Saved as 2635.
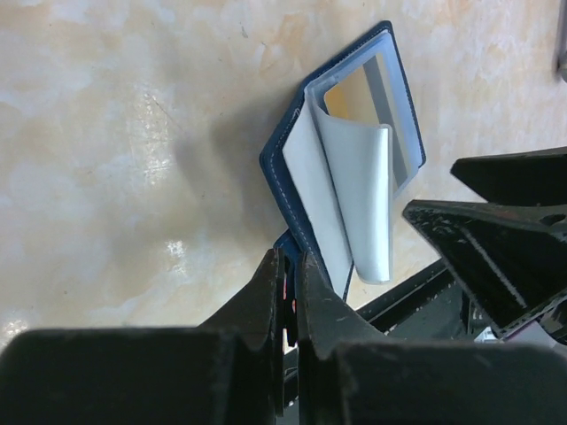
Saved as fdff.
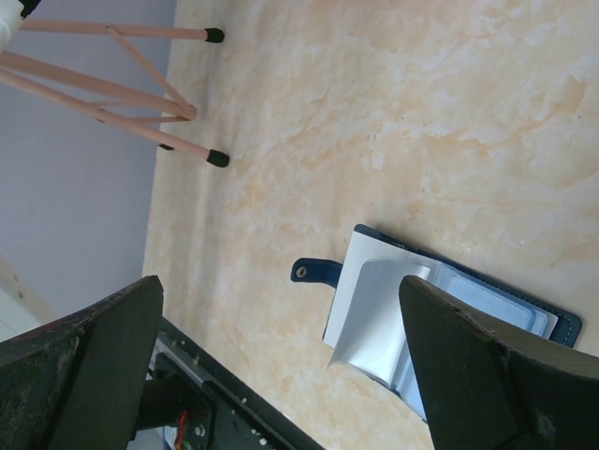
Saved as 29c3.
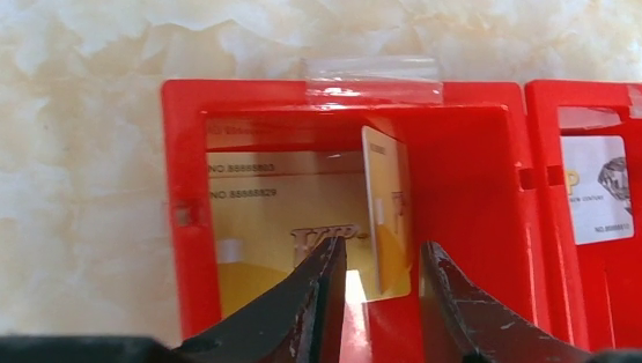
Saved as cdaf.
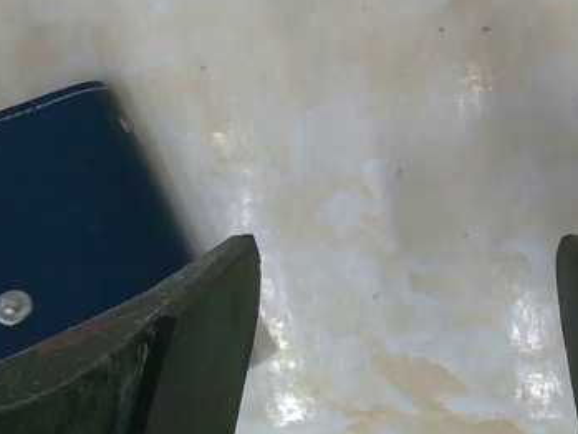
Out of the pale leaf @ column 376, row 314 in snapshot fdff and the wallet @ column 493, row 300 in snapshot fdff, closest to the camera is the wallet.
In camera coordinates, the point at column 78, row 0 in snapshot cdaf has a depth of 24.2 cm.
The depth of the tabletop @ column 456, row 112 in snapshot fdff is 27.5 cm.
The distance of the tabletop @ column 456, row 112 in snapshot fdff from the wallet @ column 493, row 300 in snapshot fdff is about 12.6 cm.
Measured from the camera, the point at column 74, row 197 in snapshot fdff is 71.7 cm away.
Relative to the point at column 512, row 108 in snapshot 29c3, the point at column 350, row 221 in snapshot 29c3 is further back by 4.1 cm.
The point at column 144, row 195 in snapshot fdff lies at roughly 79.4 cm from the camera.
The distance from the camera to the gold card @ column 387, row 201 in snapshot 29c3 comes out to 18.9 cm.
